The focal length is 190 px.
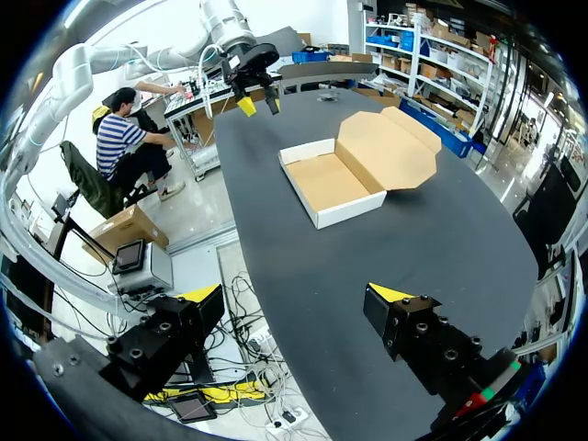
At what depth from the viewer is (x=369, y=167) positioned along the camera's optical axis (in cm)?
36.0

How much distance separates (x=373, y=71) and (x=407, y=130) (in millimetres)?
2360

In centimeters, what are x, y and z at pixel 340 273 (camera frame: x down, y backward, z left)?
(8.0, -28.1, -6.7)

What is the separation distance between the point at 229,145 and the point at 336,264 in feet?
1.504

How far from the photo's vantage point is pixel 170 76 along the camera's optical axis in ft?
5.817

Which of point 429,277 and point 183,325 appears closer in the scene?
point 183,325

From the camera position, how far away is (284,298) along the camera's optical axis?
10.45 inches

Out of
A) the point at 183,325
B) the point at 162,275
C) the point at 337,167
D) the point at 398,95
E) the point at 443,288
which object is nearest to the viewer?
the point at 183,325

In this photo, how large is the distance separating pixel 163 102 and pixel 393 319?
3.102 metres

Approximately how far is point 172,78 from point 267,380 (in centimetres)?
351.2

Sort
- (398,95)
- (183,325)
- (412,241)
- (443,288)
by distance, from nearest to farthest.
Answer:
1. (183,325)
2. (443,288)
3. (412,241)
4. (398,95)

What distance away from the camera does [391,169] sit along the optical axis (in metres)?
0.332

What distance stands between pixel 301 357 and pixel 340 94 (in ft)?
3.253

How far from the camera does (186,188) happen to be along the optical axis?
1.568 metres

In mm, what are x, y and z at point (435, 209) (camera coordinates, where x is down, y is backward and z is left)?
(-23, -336, -300)

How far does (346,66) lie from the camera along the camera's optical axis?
1624 millimetres

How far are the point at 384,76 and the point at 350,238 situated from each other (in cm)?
385.1

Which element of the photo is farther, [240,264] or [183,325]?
[240,264]

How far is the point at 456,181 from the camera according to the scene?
1.265ft

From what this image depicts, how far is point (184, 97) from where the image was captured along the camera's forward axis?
3.969 ft

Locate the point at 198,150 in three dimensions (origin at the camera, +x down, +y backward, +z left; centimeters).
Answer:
(-65.6, -155.5, 90.2)

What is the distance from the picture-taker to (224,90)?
1122 mm
